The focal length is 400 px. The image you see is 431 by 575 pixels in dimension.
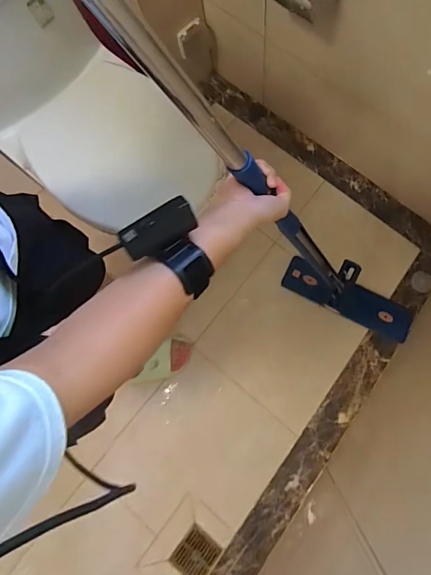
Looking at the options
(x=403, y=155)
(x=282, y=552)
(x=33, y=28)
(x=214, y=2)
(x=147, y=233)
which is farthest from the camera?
(x=282, y=552)

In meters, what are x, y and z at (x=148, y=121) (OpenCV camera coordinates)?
(-0.163, -0.411, 0.944)

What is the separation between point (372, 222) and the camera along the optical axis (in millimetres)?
1206

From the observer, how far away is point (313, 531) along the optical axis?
1171mm

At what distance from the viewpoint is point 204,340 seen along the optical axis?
1279mm

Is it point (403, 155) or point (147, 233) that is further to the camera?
point (403, 155)

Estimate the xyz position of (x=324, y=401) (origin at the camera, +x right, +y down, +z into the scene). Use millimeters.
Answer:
(318, 301, 1197)

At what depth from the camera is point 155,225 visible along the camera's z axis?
37.9 cm

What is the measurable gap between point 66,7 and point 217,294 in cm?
84.3

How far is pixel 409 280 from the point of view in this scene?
1186 mm

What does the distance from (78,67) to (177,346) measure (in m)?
0.763

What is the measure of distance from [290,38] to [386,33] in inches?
10.64

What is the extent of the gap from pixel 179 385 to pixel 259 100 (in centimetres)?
91.4

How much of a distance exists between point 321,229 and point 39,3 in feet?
3.037

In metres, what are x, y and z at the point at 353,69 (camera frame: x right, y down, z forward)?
(0.360, -0.574, 0.907)

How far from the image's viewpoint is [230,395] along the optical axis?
1.246 metres

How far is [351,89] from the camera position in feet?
3.186

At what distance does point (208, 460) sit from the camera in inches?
48.49

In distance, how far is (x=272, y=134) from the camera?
1.256 m

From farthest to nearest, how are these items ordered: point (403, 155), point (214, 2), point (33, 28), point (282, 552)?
point (282, 552), point (403, 155), point (214, 2), point (33, 28)

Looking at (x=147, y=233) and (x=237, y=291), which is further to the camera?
(x=237, y=291)

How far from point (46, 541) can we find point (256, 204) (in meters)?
1.137

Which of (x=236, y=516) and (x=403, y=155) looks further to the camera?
(x=236, y=516)
